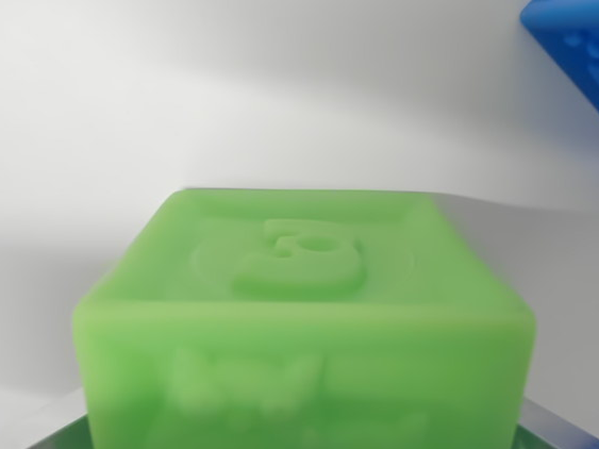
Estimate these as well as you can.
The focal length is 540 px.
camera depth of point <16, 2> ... 4.1 in
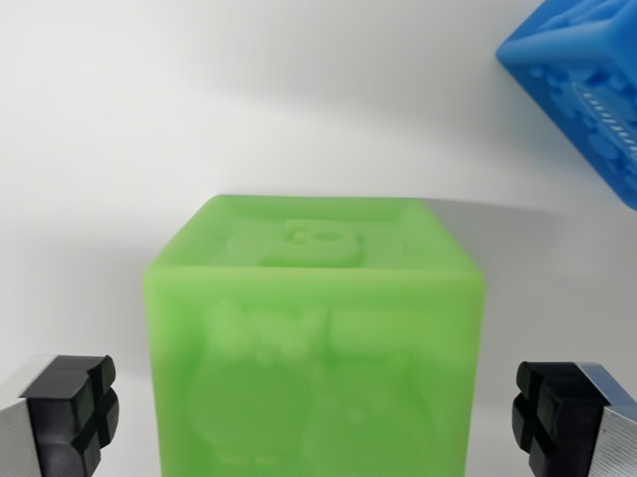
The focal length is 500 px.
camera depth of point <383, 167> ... 5.0 in
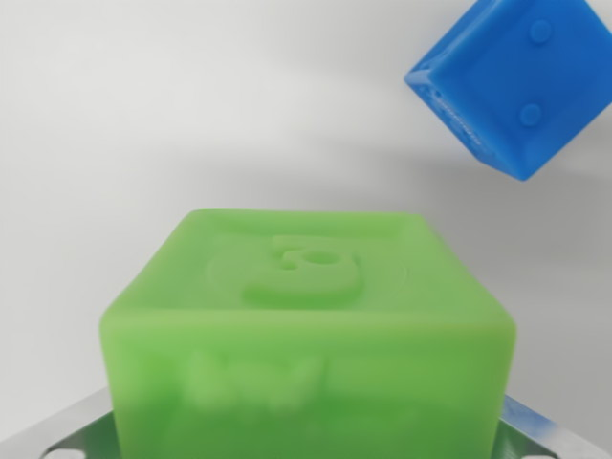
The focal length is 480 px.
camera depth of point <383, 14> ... 8.3 in
